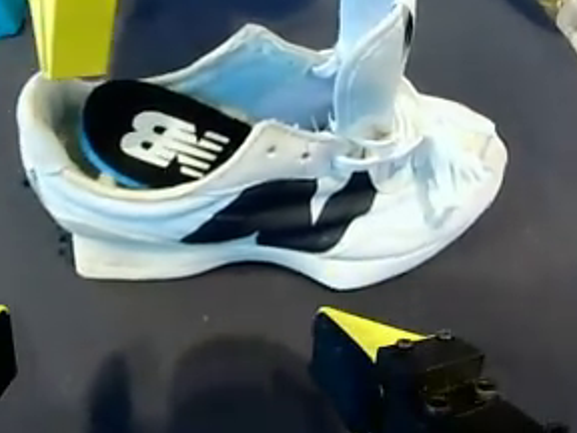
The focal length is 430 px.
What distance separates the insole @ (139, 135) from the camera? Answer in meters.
It's 0.185 m away.
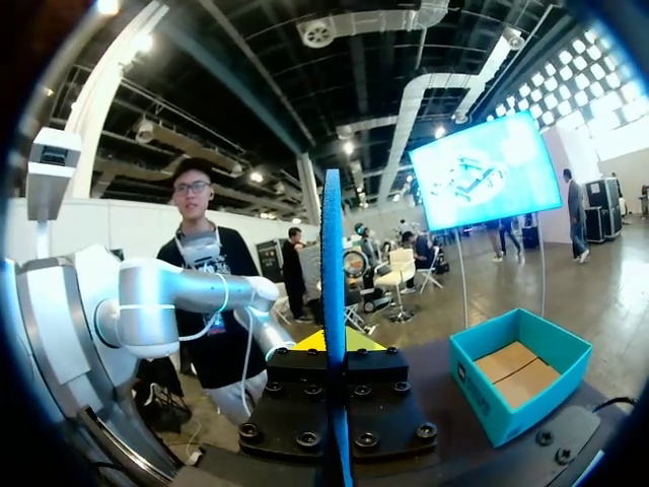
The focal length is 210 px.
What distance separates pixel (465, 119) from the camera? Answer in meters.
It's 4.805 m away.
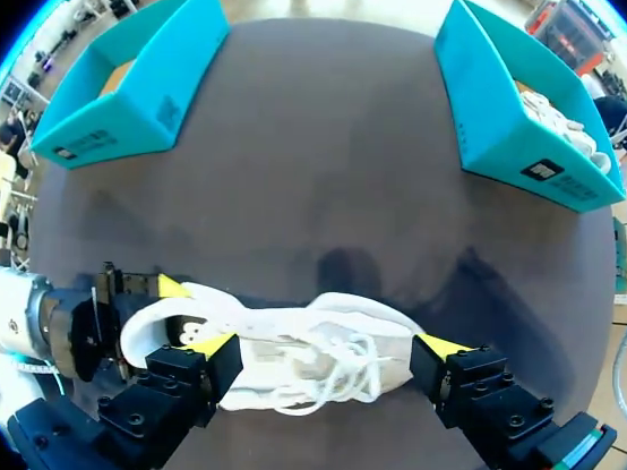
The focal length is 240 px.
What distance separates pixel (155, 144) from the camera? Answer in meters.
It's 0.270 m away.
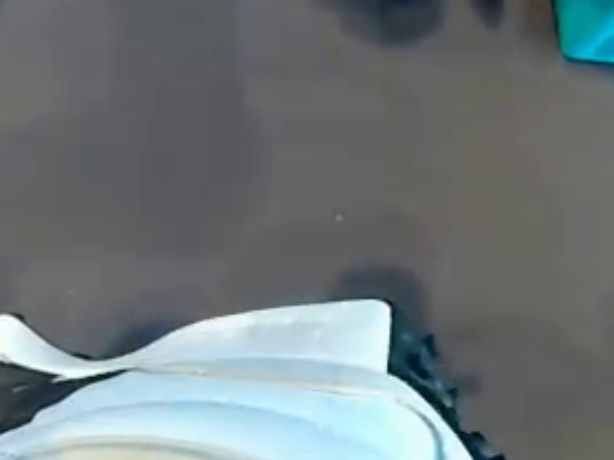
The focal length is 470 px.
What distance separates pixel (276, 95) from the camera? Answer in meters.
It's 0.348 m away.
